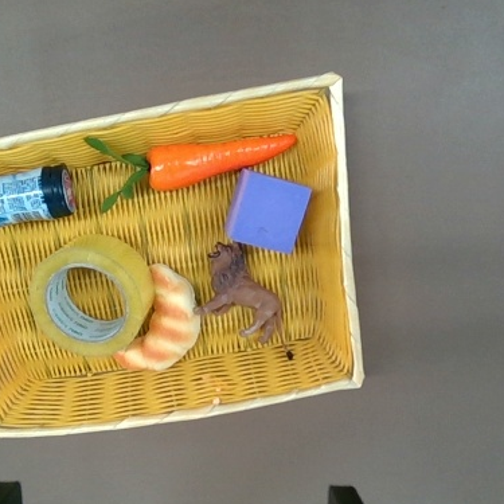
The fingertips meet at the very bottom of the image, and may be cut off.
Q: fingertip offset to the carrot toy in gripper frame? -> left by 25 millimetres / up by 153 millimetres / forward by 330 millimetres
Q: fingertip offset to the purple block in gripper frame? -> right by 63 millimetres / up by 116 millimetres / forward by 312 millimetres
The tape: how far in front of the fingers, along the direction the hand points? -> 356 millimetres
how far left or right do the fingers have to go to be in line with the yellow basket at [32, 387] -> left by 185 millimetres
Along the approach direction, how far is the yellow basket past the fingertips? -> 402 millimetres
